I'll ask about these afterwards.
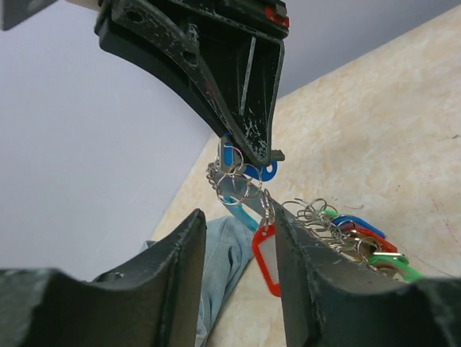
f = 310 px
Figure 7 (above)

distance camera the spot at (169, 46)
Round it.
7 inches

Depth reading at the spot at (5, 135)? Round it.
24 inches

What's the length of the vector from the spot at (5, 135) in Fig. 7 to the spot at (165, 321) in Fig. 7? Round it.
27 inches

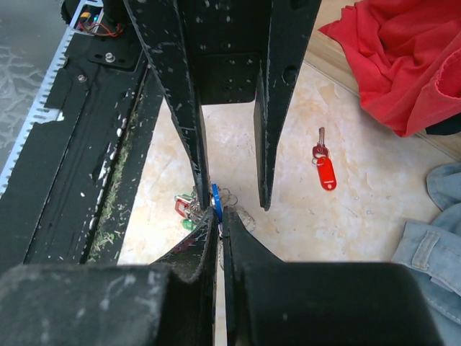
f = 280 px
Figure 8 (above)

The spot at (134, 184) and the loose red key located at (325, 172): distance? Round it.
10 inches

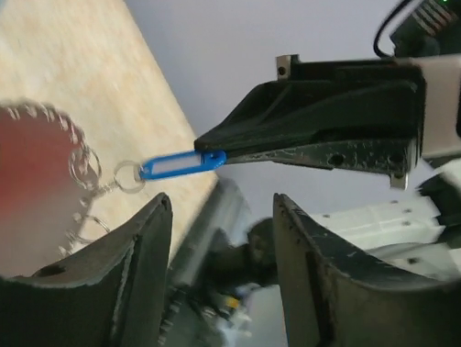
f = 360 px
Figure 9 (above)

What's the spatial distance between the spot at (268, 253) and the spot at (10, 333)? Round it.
19 inches

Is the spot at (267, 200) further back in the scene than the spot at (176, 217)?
yes

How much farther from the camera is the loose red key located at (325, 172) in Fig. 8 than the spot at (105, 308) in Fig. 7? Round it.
14 inches

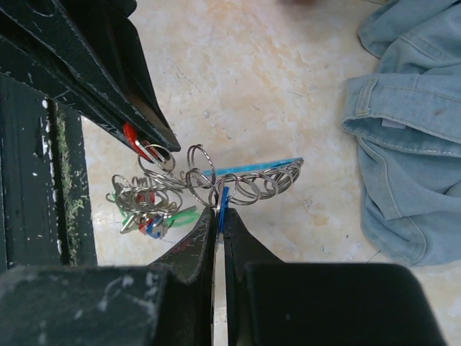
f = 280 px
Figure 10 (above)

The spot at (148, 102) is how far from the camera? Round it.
6 inches

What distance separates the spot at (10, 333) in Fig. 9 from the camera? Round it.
2 inches

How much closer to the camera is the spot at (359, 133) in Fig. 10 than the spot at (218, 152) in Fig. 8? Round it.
2 inches

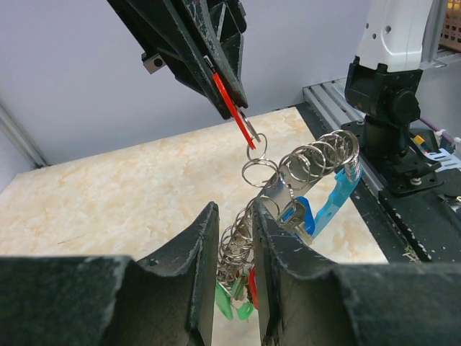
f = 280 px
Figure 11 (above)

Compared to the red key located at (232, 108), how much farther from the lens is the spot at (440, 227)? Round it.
8 inches

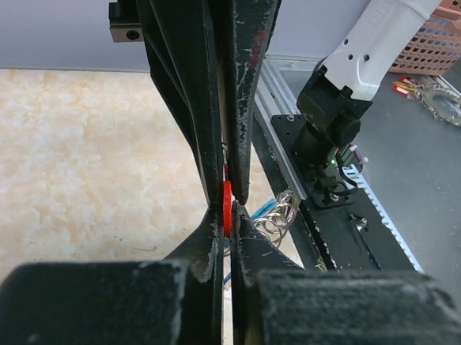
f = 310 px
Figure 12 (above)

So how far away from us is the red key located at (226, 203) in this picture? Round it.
5 inches

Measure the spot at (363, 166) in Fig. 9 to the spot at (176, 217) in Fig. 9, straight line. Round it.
15 inches

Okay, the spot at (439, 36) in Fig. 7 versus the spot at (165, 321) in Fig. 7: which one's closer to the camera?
the spot at (165, 321) in Fig. 7

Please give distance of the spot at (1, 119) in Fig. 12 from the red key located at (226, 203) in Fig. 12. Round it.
18 inches

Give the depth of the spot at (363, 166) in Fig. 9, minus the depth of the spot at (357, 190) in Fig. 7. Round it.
-6 inches

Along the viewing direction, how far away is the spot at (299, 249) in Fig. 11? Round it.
4 inches

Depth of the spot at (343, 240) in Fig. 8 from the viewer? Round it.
14 inches

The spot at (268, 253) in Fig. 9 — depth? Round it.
20 inches

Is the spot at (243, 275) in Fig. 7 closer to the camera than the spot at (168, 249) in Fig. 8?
no

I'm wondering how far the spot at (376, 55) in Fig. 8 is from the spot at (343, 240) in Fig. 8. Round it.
10 inches

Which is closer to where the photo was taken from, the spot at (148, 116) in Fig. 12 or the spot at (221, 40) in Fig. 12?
the spot at (221, 40) in Fig. 12

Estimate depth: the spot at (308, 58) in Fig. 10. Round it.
15 inches

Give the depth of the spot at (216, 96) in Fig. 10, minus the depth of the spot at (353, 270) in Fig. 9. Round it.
12 inches

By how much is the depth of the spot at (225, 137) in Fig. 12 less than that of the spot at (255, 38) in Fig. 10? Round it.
11 inches

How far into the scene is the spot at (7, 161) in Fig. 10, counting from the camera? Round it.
14 inches

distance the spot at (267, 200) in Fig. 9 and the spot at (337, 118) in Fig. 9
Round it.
26 inches

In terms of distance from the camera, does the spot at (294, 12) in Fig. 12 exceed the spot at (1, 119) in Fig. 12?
yes

